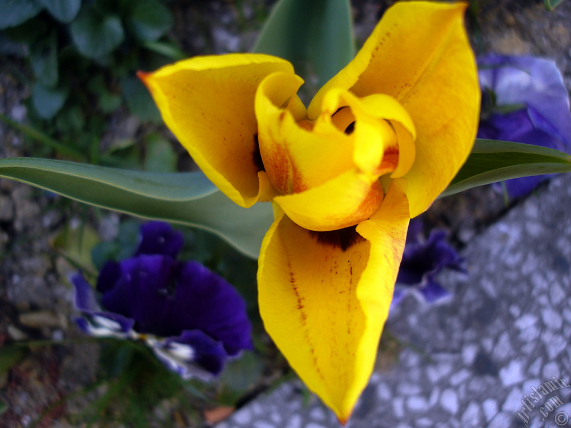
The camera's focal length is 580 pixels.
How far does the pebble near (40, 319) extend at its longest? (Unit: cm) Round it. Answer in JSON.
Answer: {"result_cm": 2}
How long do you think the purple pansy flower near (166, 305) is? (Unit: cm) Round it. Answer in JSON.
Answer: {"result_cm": 6}
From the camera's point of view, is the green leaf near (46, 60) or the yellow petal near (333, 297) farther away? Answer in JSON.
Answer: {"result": "green leaf"}
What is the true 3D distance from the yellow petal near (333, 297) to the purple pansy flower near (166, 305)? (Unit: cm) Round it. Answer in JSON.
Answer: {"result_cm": 8}
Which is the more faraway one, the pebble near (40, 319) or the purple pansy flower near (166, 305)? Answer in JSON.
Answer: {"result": "pebble"}
